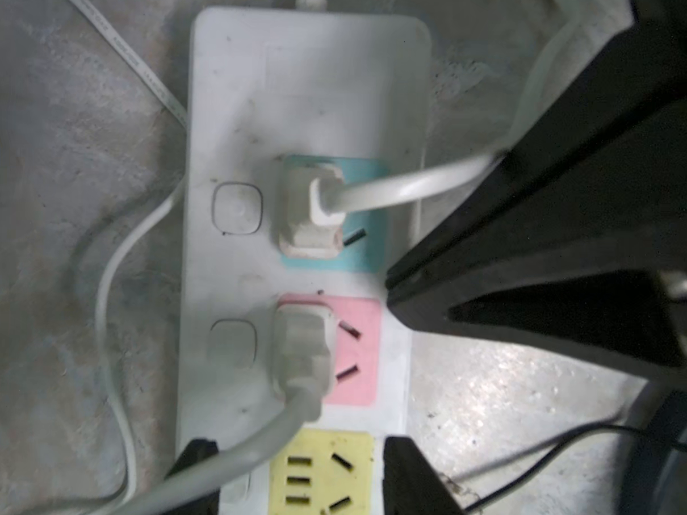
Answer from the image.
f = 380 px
Tell me how far the end effector's fingertips are from the pink-face plug @ [302, 354]. Give it in mm. Format: JSON Answer: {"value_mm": 24}
What's the forward offset of the teal-face plug @ [308, 211] from the fingertips along the tool axis in mm? Format: JSON Answer: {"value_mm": 34}
Shift the hand to face the teal-face plug @ [308, 211]: how much over and up or down in mm? Format: JSON Use signs: + is left and up. Answer: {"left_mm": -2, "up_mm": 47}
